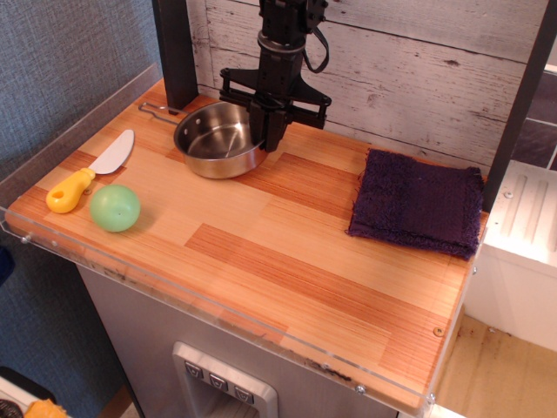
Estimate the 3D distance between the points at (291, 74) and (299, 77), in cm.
3.9
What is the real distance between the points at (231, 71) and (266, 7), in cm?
8.0
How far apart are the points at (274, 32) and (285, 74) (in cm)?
3.7
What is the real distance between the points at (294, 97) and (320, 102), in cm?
2.3
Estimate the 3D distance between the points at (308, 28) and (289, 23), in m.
0.02
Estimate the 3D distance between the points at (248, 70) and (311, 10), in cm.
9.4
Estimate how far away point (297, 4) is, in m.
0.41
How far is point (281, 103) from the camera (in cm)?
48.6
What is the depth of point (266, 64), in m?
0.45
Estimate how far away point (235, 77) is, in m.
0.48
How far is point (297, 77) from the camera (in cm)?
47.5
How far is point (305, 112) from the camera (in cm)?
47.9
